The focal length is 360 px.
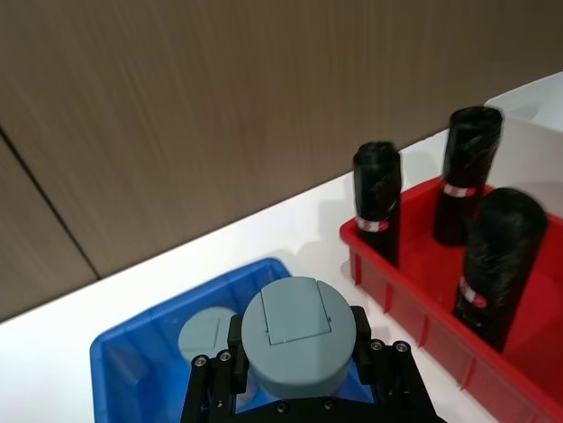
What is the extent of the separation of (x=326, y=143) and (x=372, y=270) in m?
0.25

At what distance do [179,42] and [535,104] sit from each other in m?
0.49

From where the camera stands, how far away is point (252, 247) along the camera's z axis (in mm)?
473

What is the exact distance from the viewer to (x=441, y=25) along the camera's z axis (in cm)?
53.9

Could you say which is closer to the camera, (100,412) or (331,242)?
(100,412)

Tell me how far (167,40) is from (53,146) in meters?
0.16

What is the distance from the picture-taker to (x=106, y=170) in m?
0.40

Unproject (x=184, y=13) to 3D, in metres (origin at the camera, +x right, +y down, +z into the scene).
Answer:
(-0.102, -0.209, 0.369)

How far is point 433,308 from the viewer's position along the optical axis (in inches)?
10.85

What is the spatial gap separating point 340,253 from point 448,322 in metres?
0.19

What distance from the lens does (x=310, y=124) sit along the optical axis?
1.667ft

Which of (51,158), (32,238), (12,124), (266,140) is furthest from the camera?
(266,140)

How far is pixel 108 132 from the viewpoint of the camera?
0.39 meters

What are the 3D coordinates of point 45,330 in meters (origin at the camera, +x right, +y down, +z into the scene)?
(-0.269, 0.135, 0.402)

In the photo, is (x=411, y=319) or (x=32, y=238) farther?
(x=32, y=238)

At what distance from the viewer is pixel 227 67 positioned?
0.42 meters

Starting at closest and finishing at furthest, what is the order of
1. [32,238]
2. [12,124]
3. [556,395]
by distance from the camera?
[556,395], [12,124], [32,238]

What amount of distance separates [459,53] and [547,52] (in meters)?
0.26

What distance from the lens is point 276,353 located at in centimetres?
15.3

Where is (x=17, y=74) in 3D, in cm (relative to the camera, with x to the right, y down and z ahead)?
(-24.6, -12.7, 32.7)

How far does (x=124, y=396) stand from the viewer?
0.29 m

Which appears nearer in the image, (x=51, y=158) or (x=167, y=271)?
(x=51, y=158)
